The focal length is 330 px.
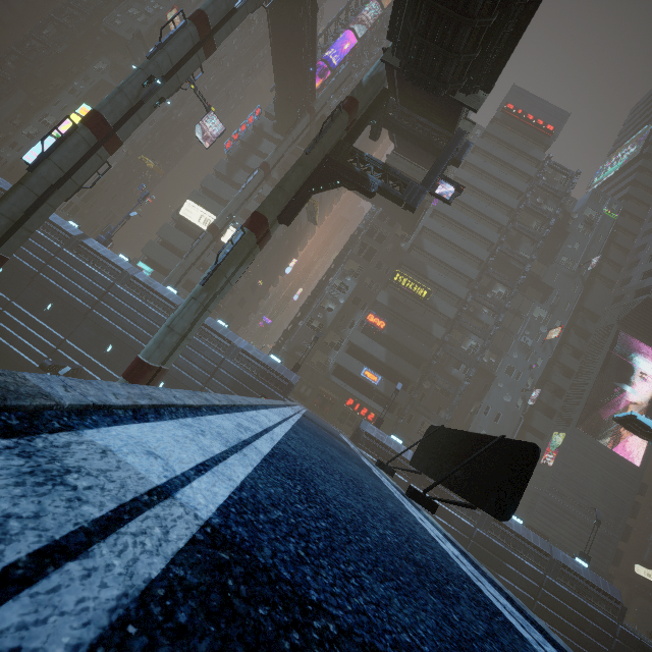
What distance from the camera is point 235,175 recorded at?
44781 mm

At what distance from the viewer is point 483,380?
43.9 m

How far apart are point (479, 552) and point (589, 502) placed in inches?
841

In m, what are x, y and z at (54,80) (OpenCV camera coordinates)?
(-42.03, -37.93, 50.47)

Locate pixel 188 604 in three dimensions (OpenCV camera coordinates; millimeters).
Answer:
(-380, 773, 904)

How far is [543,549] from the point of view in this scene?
25.5m

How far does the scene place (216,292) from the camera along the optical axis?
1691 cm

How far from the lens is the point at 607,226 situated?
46.5 m

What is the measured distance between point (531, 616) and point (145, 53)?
6840 centimetres

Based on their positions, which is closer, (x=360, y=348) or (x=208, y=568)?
(x=208, y=568)

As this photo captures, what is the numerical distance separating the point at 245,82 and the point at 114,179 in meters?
31.8

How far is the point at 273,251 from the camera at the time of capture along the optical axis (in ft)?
158

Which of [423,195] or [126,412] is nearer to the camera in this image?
[126,412]

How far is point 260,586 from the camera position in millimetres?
1181

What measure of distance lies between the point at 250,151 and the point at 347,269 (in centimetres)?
2350

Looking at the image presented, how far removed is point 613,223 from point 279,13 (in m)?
50.7

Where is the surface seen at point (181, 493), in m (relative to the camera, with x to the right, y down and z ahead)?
(-0.64, 0.74, 1.45)

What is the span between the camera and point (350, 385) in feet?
122

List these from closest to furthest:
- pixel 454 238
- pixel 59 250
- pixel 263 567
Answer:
pixel 263 567
pixel 59 250
pixel 454 238

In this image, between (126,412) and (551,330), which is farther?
(551,330)

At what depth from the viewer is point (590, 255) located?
45.3 meters

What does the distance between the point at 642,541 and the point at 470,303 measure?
5224 centimetres

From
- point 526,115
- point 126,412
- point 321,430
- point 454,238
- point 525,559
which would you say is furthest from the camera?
point 526,115
